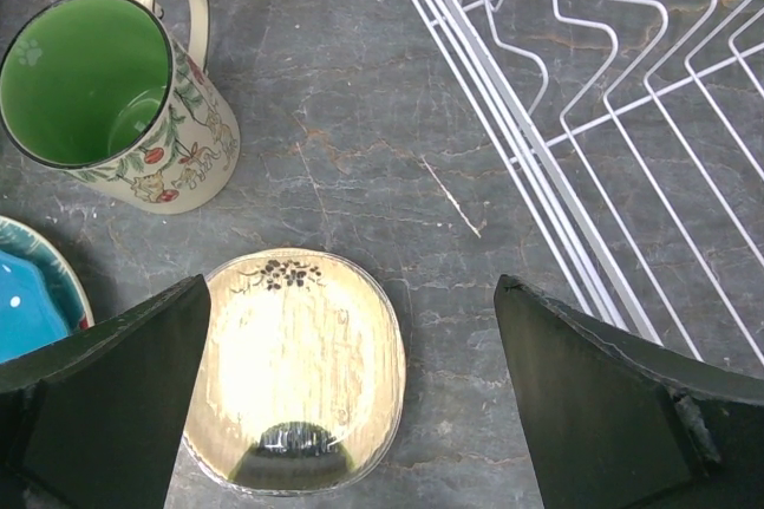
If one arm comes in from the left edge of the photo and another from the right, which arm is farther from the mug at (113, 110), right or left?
right
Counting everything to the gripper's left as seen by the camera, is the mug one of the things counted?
yes
